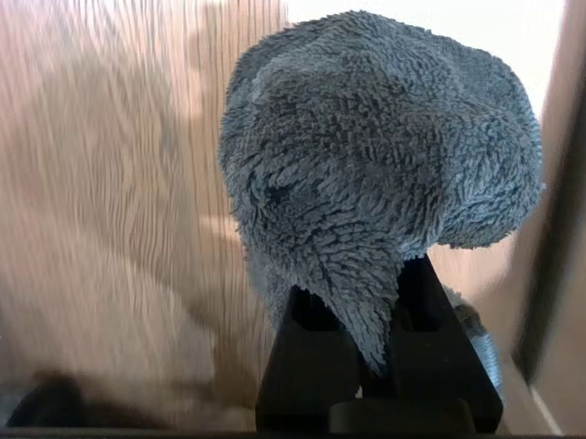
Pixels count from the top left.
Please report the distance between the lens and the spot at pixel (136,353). 19.9 inches
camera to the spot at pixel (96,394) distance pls 21.0 inches
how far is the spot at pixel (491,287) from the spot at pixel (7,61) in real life 21.6 inches
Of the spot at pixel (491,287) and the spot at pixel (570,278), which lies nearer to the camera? the spot at pixel (570,278)
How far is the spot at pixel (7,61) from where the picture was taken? 15.0 inches
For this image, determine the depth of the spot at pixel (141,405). 21.1 inches
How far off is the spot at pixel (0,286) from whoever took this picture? 18.7 inches
